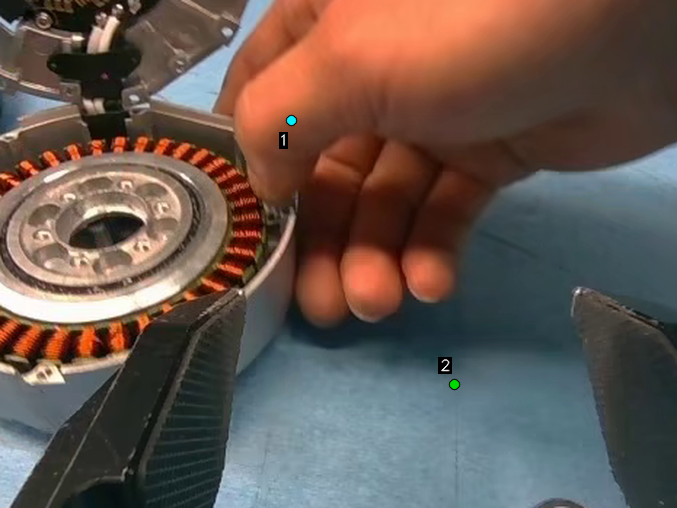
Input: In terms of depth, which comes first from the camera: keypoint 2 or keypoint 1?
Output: keypoint 1
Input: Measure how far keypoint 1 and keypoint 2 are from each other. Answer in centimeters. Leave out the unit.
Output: 9
